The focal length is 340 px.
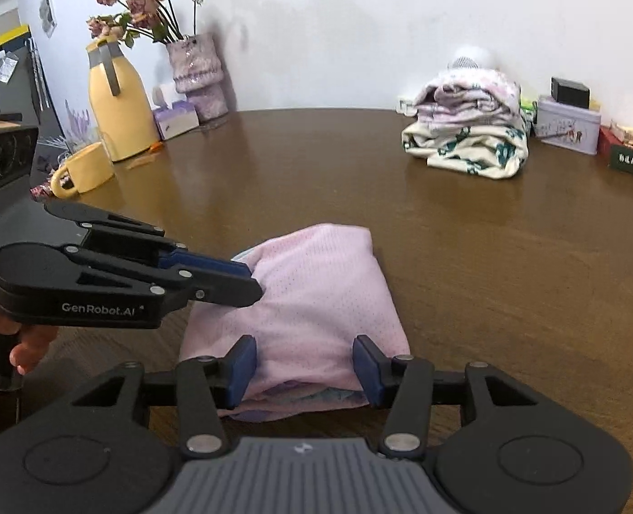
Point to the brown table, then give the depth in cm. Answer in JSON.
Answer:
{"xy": [509, 264], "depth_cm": 22.1}

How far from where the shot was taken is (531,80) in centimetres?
40.8

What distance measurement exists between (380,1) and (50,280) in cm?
63.7

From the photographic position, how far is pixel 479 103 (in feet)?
0.968

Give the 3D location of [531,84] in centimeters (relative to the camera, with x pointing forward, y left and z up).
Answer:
(41.3, -34.7, 27.7)

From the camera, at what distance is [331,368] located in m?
0.137

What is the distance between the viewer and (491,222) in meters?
0.265

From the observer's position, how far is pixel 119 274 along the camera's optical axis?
14.2cm

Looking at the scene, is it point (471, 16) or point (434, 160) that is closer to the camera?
point (434, 160)

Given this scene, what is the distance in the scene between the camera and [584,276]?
0.639 feet

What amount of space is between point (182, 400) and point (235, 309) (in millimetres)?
109

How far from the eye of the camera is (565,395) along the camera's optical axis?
13.4 cm

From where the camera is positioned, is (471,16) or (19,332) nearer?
(19,332)

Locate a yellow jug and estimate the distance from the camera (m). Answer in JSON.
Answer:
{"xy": [119, 101], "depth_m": 0.612}

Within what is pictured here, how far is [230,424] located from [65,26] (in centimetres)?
233.1

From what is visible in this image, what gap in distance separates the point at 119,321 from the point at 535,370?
21.2cm

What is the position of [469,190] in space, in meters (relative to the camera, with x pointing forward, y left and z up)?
(0.312, -0.154, 0.067)

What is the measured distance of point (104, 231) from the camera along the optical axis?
17.3 centimetres

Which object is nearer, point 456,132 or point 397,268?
point 397,268

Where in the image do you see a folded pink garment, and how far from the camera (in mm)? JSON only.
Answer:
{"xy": [319, 296], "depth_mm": 173}
